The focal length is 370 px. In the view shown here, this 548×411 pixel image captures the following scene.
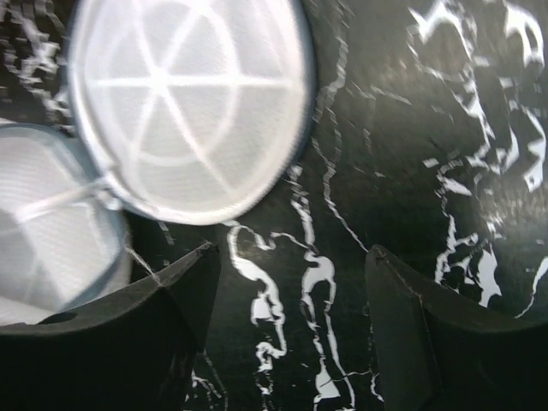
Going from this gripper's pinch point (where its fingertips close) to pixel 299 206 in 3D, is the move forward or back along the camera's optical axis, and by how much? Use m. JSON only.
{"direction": "forward", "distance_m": 0.059}

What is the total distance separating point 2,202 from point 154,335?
19.7 cm

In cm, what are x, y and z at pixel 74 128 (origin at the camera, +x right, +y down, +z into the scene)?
(-13.8, -5.4, 27.2)

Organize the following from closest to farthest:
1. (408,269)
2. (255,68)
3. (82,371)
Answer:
(82,371) → (408,269) → (255,68)

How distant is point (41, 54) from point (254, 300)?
0.223 metres

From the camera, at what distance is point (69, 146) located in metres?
0.242

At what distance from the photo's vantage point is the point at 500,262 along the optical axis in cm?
16.7

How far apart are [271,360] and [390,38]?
0.201 m

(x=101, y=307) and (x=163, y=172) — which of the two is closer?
(x=101, y=307)

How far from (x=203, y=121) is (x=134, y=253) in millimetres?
122

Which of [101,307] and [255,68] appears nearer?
[101,307]

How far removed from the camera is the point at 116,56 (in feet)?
0.733

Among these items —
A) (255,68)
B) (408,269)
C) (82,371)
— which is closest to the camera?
(82,371)

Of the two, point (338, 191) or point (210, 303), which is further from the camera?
point (338, 191)

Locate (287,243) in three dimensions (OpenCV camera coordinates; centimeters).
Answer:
(0.8, 2.2, 21.7)

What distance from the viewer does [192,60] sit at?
7.97 inches

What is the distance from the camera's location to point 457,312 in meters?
0.074

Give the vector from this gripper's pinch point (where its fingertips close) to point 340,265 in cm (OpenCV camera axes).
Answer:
(3.1, 1.5, 5.6)

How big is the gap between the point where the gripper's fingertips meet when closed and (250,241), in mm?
81

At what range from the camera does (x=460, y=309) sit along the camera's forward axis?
7.7 cm

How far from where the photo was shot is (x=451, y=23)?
157 mm

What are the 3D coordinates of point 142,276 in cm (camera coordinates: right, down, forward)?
(-9.3, 5.1, 27.4)

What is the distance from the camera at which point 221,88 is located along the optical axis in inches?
7.80

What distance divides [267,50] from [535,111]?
130mm

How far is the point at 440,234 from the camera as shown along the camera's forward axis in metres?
0.177

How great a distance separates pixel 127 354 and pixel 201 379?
21.9cm

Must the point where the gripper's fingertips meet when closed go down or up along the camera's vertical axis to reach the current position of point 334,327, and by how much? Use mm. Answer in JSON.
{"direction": "down", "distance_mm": 53}
